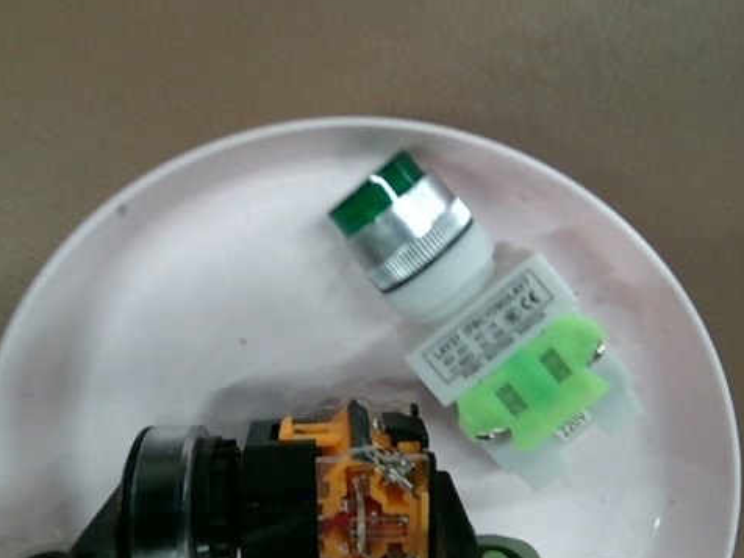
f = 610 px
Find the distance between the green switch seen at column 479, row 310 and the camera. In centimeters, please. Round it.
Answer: Maybe 13 centimeters.
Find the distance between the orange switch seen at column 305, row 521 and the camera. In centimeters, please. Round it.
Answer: Maybe 13 centimeters.
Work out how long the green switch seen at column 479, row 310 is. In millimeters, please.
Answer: Probably 76 millimeters.
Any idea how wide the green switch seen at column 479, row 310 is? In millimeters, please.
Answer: 36 millimeters or so.
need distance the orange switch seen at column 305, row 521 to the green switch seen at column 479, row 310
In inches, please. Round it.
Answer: Estimated: 2 inches.
